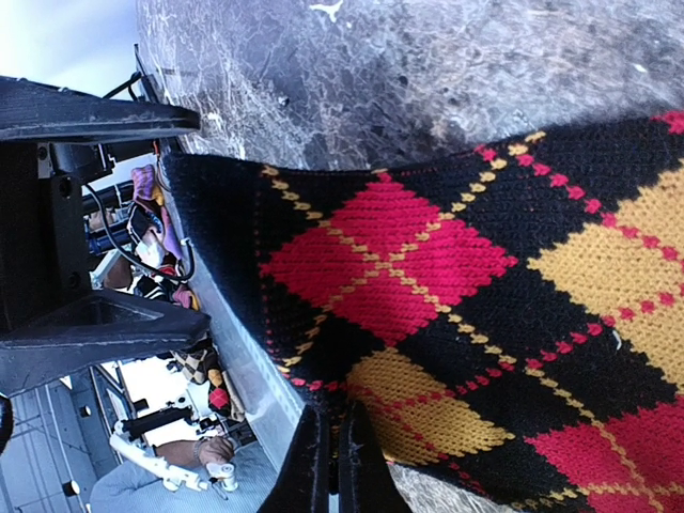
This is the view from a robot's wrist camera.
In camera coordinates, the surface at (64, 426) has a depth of three hundred thirty-seven centimetres.
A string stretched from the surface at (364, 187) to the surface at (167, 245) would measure fifty-five centimetres.
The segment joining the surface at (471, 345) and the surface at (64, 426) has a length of five hundred fourteen centimetres.
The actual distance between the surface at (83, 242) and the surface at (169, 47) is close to twenty-three centimetres.
